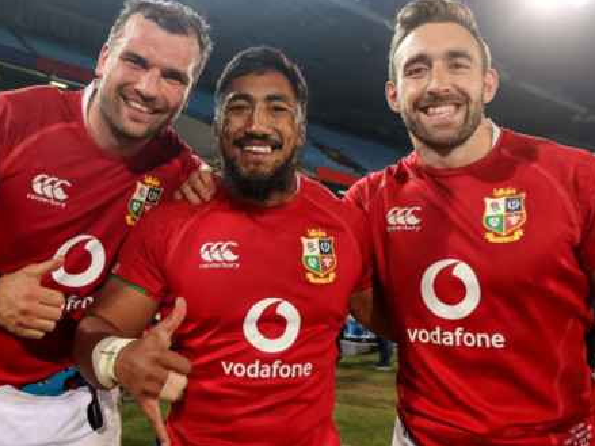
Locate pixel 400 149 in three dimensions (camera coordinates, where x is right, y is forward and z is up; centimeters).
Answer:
(604, 2960, 426)

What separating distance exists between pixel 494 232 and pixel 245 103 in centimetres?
102

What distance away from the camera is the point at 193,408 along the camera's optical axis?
66.2 inches

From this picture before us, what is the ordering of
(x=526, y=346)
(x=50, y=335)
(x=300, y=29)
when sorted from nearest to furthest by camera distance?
1. (x=526, y=346)
2. (x=50, y=335)
3. (x=300, y=29)

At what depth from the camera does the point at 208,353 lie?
5.59 ft

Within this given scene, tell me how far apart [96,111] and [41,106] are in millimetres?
217

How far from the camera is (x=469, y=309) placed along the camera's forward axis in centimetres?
169

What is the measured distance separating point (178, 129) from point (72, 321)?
17812 mm

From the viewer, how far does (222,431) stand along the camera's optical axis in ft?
5.38

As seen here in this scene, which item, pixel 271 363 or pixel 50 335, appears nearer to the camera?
pixel 271 363

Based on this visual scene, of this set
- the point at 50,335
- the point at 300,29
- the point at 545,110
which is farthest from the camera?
the point at 545,110

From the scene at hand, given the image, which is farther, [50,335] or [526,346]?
[50,335]

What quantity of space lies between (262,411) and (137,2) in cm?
179

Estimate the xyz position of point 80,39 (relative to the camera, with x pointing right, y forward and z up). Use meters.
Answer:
(-9.48, 21.76, 7.95)

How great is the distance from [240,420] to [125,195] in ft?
3.39

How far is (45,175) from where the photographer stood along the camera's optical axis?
6.34 feet

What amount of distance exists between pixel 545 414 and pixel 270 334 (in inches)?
37.6

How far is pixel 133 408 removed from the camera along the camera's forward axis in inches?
238

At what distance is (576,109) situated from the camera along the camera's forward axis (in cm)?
2485

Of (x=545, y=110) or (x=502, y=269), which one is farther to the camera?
(x=545, y=110)

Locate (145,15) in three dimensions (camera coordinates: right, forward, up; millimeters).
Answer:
(-637, 2102, 864)

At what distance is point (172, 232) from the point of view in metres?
1.77

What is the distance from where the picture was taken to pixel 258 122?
6.18 ft
